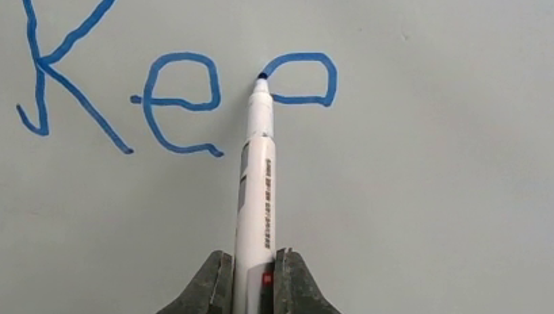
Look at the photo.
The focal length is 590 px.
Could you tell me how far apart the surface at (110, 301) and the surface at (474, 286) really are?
~16.4cm
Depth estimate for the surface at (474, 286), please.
~26.3cm
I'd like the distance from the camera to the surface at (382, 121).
~20.7cm
